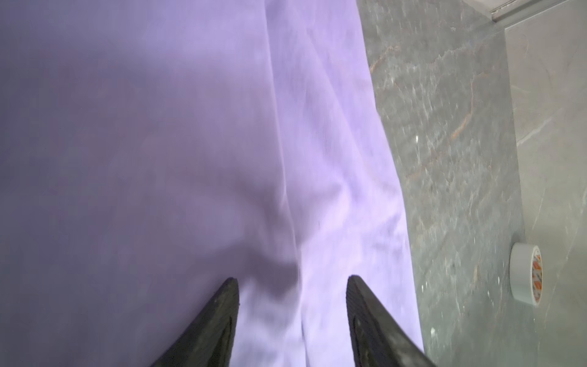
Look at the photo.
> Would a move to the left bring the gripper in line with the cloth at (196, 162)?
Yes.
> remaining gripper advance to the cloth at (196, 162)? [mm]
Something like 23 mm.
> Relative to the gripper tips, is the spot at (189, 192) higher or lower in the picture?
The spot at (189, 192) is higher in the picture.
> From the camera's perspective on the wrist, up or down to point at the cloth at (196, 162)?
Go up to aim at the cloth at (196, 162).
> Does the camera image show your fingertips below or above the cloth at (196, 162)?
In the camera image, the fingertips are below the cloth at (196, 162).
